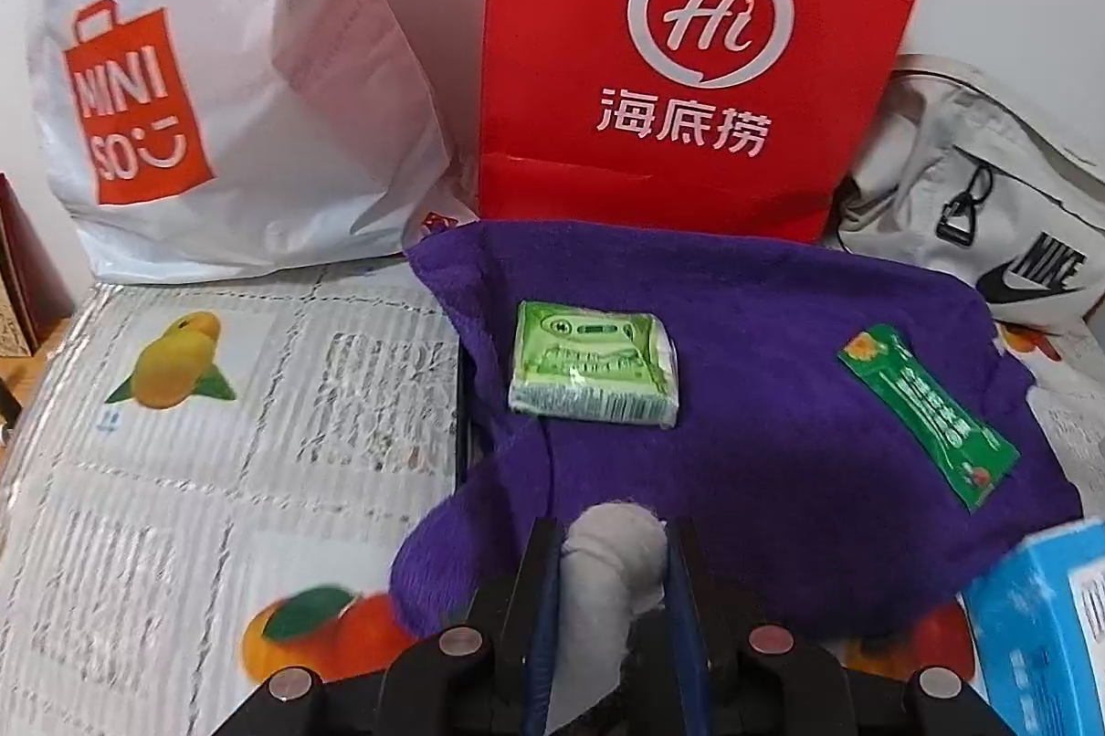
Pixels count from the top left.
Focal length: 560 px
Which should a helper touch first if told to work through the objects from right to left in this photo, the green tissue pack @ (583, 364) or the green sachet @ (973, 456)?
The green sachet.
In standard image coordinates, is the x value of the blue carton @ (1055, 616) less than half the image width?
No.
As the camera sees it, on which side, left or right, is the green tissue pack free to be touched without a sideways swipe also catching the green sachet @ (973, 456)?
Left.
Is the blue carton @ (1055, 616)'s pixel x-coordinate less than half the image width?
No.
